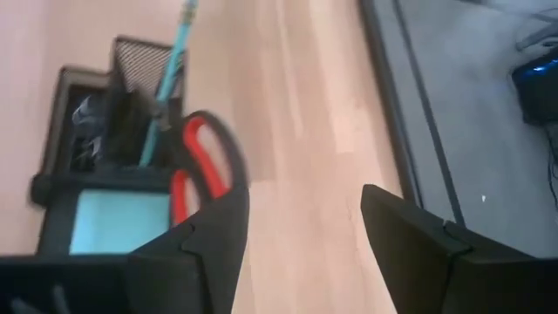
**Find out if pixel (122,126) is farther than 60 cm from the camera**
No.

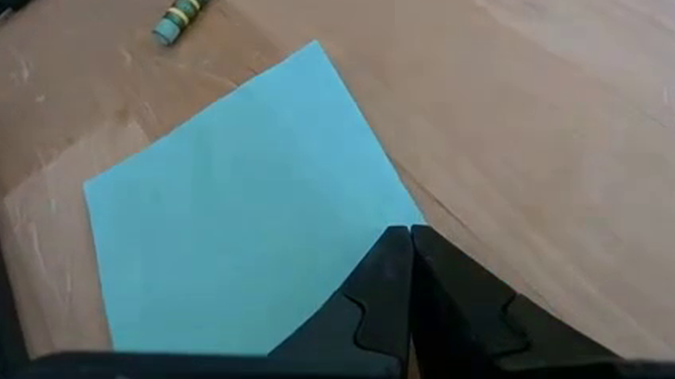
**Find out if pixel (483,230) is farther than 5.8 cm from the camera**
Yes.

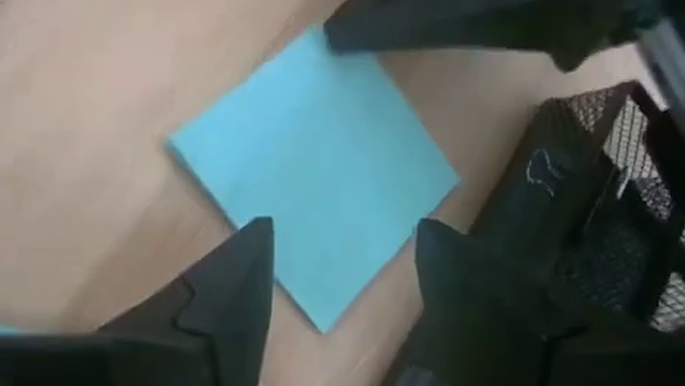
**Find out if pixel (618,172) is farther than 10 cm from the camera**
Yes.

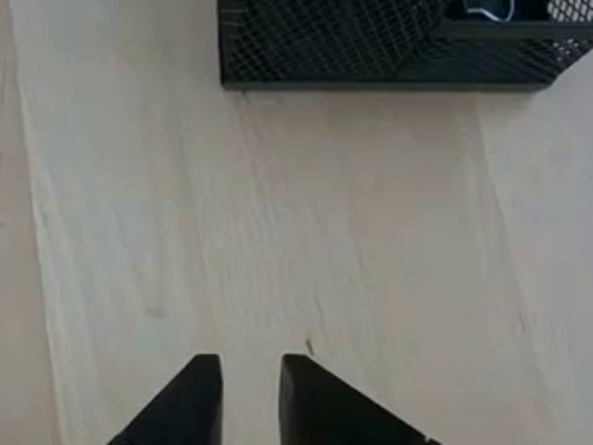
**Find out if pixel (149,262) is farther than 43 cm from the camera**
No.

